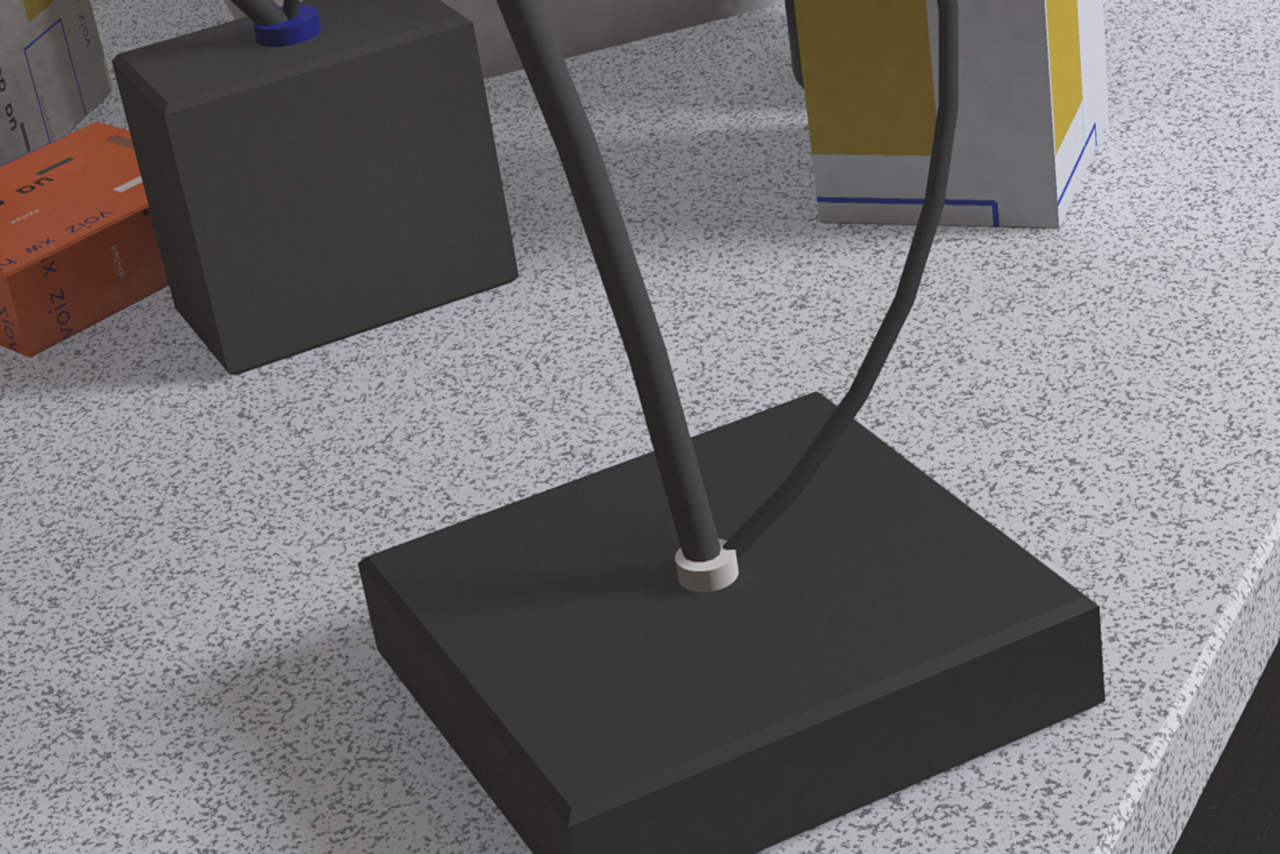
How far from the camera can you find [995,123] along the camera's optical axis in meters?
0.676

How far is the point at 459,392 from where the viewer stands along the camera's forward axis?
653 mm

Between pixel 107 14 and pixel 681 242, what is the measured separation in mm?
343

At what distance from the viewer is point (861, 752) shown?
1.555 ft

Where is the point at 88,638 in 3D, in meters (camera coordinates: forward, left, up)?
(0.574, 0.125, -0.048)

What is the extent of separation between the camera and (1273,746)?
5.202 feet

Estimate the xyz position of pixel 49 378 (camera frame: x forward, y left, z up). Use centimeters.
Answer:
(69.3, 16.2, 1.3)

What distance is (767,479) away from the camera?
54.1cm

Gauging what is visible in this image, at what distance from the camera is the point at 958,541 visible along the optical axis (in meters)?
0.509

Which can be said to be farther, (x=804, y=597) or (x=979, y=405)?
(x=979, y=405)

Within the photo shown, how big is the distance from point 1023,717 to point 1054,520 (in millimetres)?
82

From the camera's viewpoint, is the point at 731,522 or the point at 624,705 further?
the point at 731,522

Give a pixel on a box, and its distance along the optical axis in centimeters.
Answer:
(73,238), 70.8 centimeters

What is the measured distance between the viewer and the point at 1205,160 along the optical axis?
0.711 m

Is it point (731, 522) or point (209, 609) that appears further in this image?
point (209, 609)

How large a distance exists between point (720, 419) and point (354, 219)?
0.122 meters

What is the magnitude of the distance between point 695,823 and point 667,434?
3.14 inches

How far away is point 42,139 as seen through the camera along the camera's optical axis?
2.747ft
